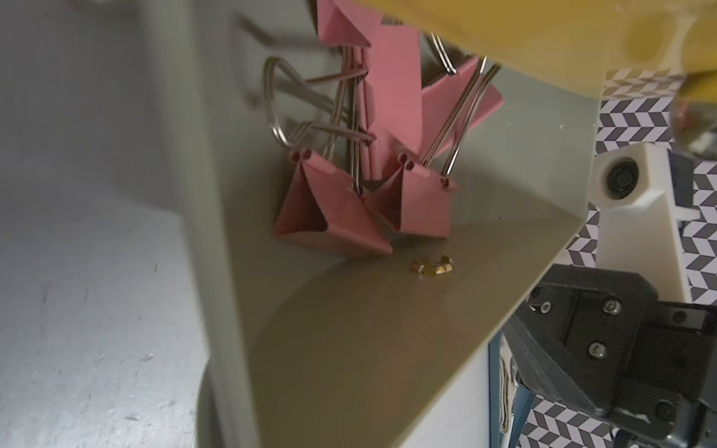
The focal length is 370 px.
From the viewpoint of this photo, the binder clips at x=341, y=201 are 13.6 cm away.
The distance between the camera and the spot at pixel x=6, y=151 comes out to 9.3 cm.
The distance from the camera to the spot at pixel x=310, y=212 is 13.1 cm.
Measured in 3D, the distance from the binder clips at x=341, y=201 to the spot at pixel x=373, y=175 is 2.1 cm.
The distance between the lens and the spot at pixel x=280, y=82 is 12.5 cm.
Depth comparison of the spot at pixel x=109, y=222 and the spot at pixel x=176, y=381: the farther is the spot at pixel x=176, y=381.
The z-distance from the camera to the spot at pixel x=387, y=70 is 14.4 cm.
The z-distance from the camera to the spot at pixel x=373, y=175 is 15.0 cm.
